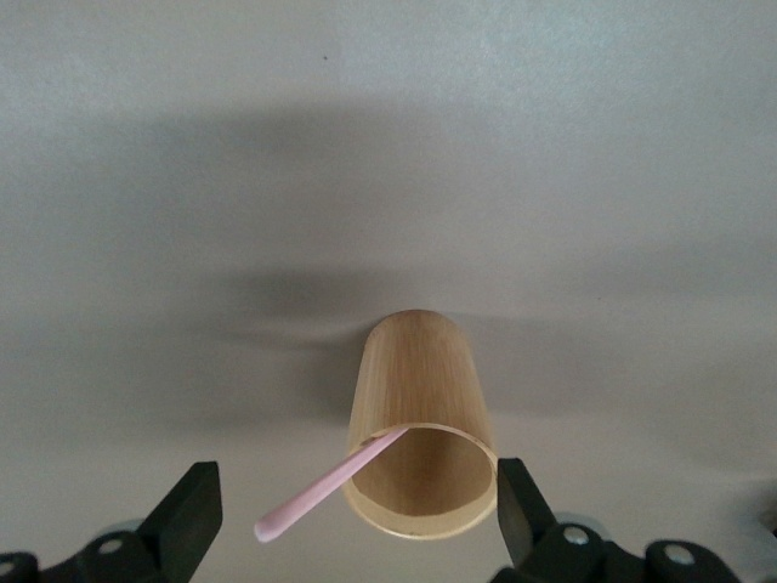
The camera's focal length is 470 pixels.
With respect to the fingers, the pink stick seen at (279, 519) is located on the left.
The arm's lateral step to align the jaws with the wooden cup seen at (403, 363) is 0.7 inches right.
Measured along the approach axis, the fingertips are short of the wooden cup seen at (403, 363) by 4.3 inches.
